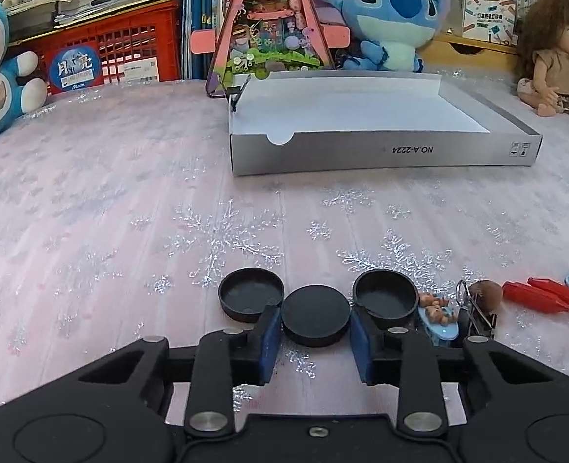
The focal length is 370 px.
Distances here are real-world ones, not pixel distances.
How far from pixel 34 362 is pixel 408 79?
0.523 m

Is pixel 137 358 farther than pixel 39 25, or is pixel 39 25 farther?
pixel 39 25

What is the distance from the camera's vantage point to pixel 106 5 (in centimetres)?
43.2

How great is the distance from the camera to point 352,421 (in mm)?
61

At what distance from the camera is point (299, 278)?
20.0 centimetres

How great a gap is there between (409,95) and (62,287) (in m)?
0.470

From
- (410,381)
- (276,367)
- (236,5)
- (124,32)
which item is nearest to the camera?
(410,381)

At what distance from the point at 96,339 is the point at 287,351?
97 mm

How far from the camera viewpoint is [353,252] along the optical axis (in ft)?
0.704

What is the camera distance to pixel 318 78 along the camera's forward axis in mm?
455

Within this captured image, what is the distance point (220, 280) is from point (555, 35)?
0.647m

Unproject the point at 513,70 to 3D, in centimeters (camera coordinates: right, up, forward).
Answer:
(43.2, 31.1, 55.2)

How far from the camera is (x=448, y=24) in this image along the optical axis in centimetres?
54.5

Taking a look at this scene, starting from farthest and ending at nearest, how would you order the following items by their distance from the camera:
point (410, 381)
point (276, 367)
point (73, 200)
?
point (73, 200) → point (276, 367) → point (410, 381)

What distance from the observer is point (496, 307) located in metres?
0.168

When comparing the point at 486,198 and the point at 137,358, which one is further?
the point at 486,198

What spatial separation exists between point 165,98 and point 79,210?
0.865ft

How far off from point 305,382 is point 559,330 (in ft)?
0.470

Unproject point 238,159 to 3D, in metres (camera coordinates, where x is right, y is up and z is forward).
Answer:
(-0.035, 0.055, 0.275)

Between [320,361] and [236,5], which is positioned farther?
[236,5]

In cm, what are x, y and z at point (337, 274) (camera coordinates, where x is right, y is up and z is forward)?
(2.9, -2.4, 20.1)

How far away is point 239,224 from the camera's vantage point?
0.238 m

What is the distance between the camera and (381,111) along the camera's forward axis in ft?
1.340
